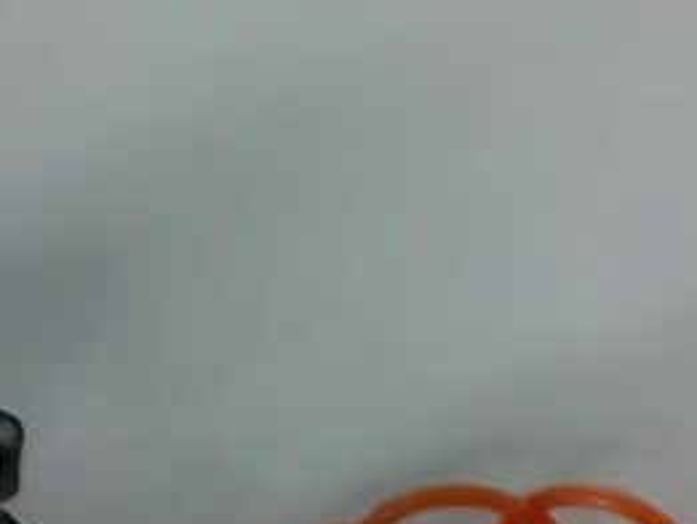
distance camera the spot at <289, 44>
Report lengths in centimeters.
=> 45.3
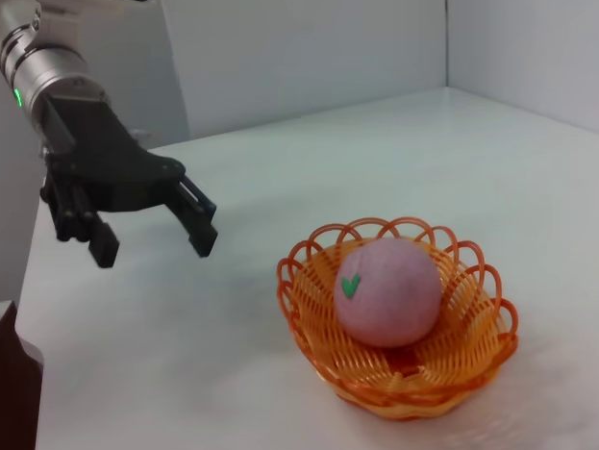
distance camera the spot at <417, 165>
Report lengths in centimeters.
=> 60.7
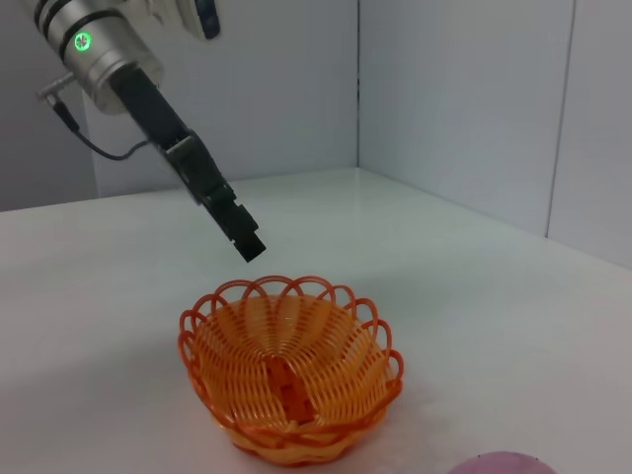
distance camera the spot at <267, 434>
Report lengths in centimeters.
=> 27.9
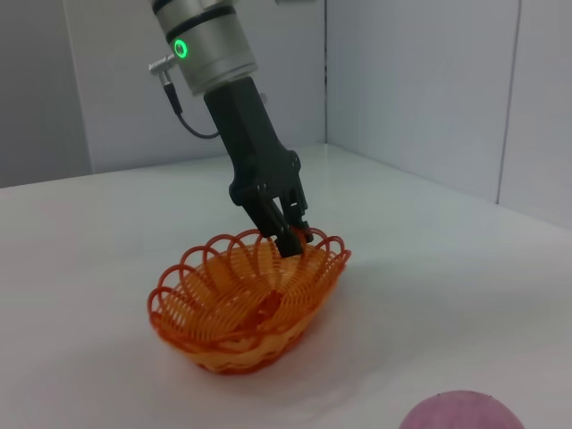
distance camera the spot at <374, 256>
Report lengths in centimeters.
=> 50.1
